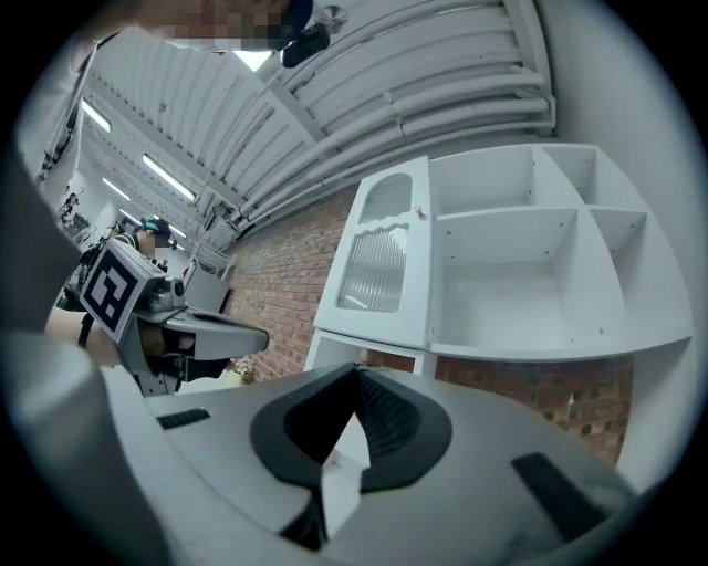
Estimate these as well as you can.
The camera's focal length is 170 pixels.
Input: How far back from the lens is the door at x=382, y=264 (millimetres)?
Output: Around 437 millimeters.
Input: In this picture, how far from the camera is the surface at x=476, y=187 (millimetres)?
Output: Around 553 millimeters.
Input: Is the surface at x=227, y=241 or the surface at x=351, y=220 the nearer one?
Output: The surface at x=351, y=220.
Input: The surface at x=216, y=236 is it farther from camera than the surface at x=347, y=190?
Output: Yes.
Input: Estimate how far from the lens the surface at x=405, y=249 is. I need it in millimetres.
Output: Around 418 millimeters.
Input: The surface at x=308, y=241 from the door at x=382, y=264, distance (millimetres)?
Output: Around 1059 millimeters.
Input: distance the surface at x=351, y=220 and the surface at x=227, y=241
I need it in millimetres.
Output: Around 3987 millimeters.
